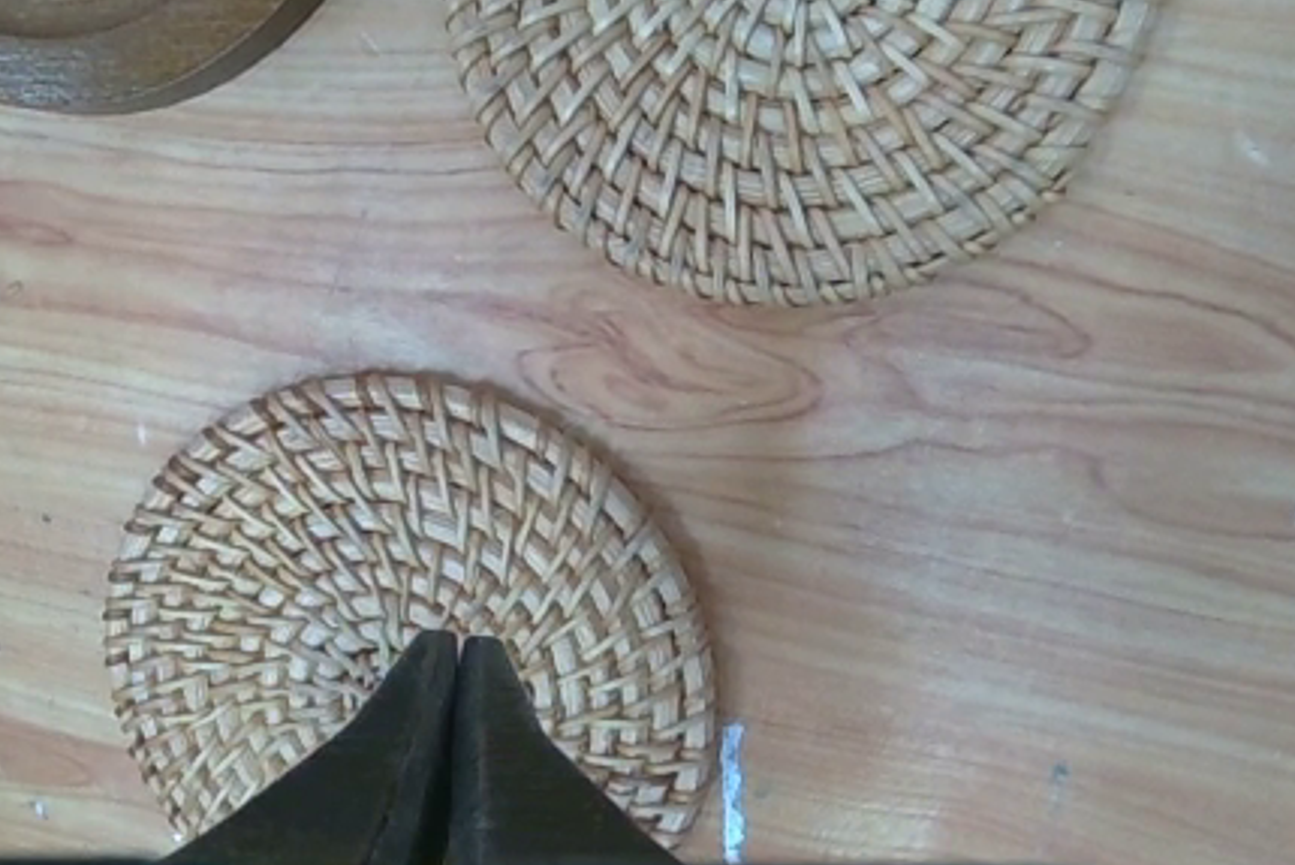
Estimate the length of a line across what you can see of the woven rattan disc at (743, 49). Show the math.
Real span ≈ 9.3 cm
Edges: (456, 49), (1136, 49)
Span in the image = 1136 - 456 = 680 px
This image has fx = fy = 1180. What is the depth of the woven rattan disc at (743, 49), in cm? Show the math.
Depth = focal length * real span / span in the image = 1180 * 9.3 / 680 = 16.1 cm
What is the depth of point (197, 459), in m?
0.20
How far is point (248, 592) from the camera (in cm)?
20.5
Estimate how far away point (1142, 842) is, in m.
0.18
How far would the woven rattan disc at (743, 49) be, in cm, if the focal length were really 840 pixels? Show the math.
Depth = focal length * real span / span in the image = 840 * 9.3 / 680 = 11.5 cm
